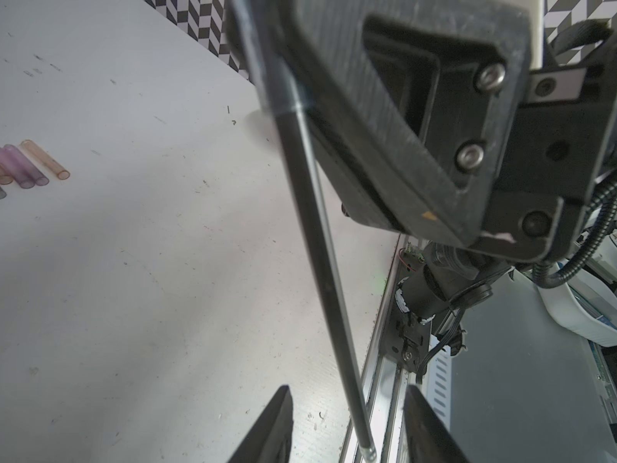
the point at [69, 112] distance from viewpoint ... 0.349 meters
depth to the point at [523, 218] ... 0.074 meters
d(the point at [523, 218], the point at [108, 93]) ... 0.489 meters
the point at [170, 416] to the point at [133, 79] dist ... 0.432 meters
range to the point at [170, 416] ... 0.215 meters
